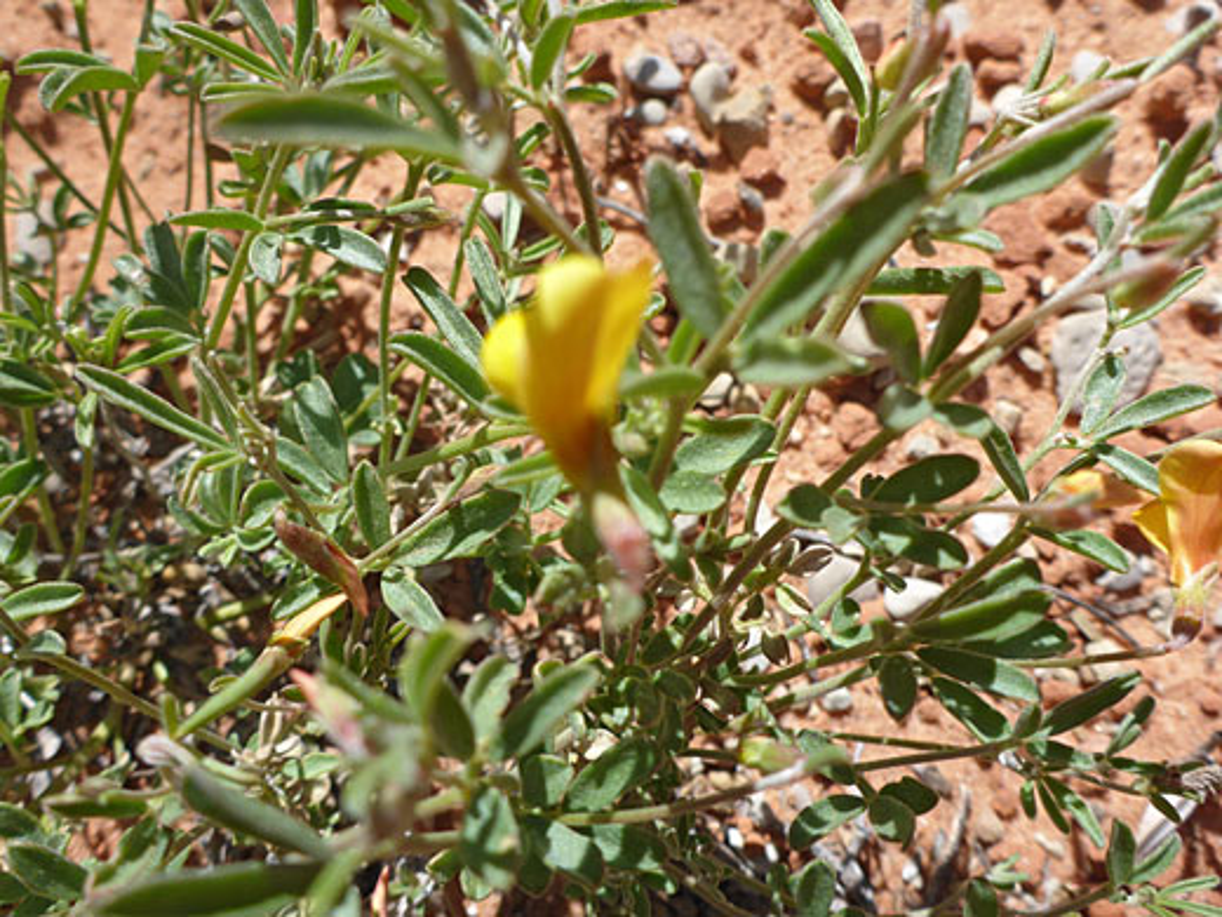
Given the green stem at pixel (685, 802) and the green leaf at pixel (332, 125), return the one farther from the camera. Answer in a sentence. The green stem is the farther one.
